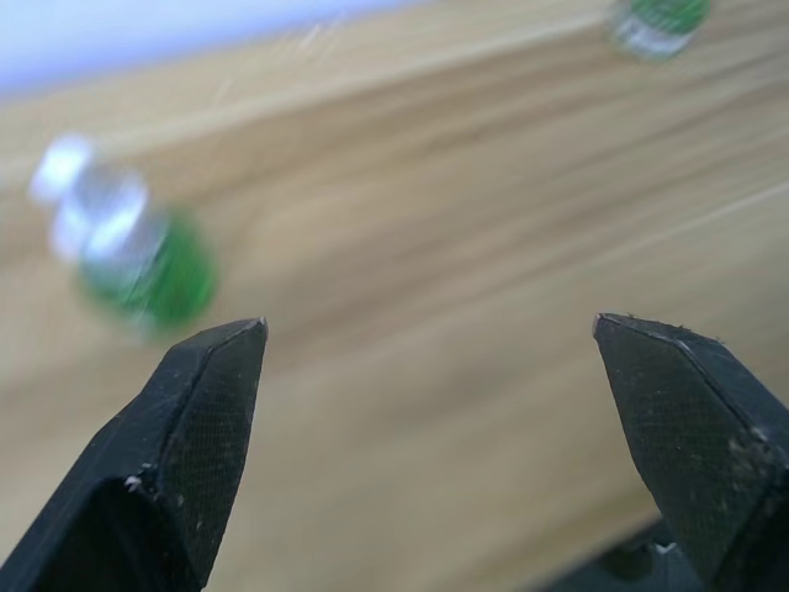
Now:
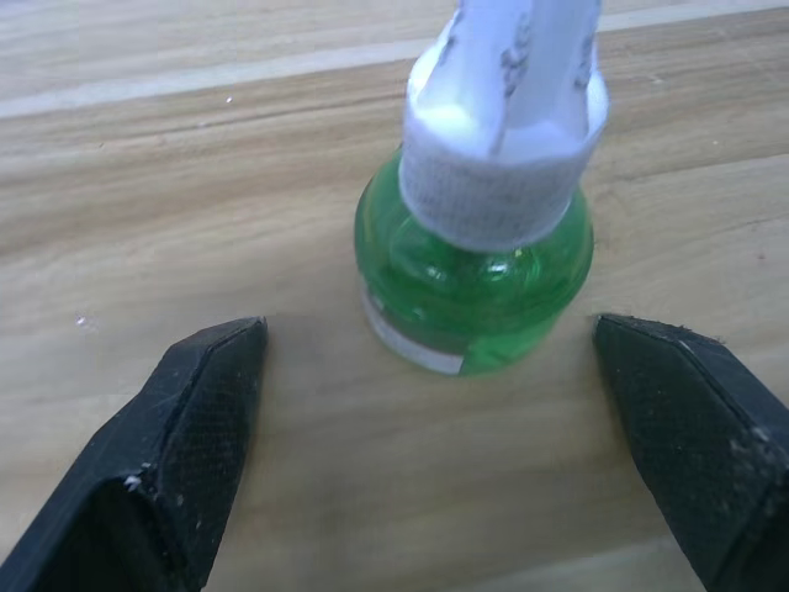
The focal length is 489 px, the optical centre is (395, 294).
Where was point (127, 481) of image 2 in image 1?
on the gripper
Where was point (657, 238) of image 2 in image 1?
[277, 270]
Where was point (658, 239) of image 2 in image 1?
[277, 271]
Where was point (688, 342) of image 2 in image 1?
on the gripper
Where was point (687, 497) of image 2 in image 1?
on the gripper
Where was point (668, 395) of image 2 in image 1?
on the gripper
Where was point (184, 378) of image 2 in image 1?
on the gripper
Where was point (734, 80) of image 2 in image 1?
[337, 165]
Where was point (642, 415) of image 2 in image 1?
on the gripper
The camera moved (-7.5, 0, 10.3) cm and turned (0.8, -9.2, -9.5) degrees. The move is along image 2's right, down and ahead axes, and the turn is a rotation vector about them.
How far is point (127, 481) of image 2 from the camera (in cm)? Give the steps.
Match in image 1: it moves with the camera, so can't triangulate
Depth by eye ≈ 5.6 cm
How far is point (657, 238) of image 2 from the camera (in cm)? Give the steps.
Match in image 1: (277, 270)
Lens distortion: small
Corrected for the turn = (277, 270) rotated by (-0.8, 9.2, 9.5) degrees = (362, 265)
Shift in x = 362 - 657 = -295 px
Pixels from centre = 362 - 395 = -33 px
Depth = (focal length * move right - pixels from centre * move ahead) / shift = (489 * (-7.5) - (-33) * 10.3) / (-295) = (-3667.5 - (-339.9)) / (-295) = -3327.6 / (-295) = 11.3 cm
